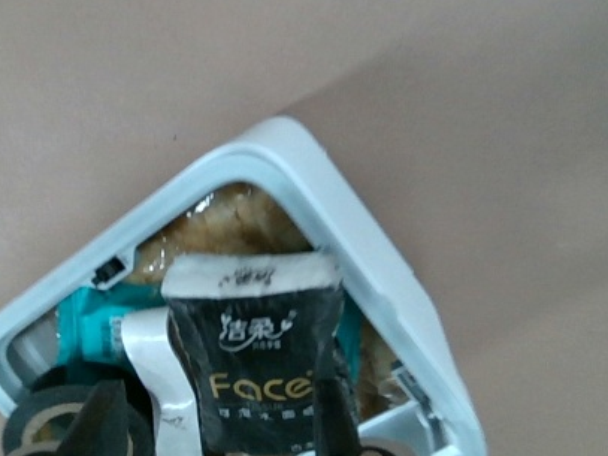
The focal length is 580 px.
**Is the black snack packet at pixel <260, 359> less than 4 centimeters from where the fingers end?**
yes

